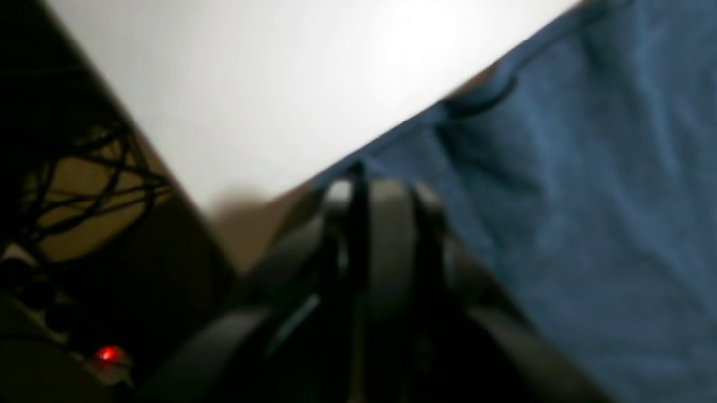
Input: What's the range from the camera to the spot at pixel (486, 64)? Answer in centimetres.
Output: Close to 16.5 centimetres.
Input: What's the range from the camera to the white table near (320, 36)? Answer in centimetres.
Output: Close to 14.2 centimetres.
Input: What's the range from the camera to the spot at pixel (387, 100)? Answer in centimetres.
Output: Close to 15.1 centimetres.
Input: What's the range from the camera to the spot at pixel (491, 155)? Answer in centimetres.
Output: Close to 16.7 centimetres.
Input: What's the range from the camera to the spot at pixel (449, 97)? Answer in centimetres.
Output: Close to 16.0 centimetres.
